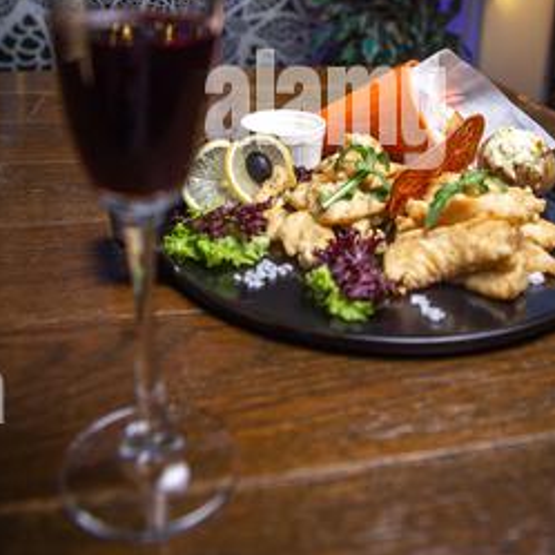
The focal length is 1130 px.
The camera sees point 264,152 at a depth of 71.2 centimetres.
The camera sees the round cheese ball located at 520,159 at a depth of 72.4 centimetres.
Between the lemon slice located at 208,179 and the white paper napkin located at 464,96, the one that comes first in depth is the lemon slice.
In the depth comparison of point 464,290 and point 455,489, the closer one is point 455,489.
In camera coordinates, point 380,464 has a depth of 49.2 centimetres.
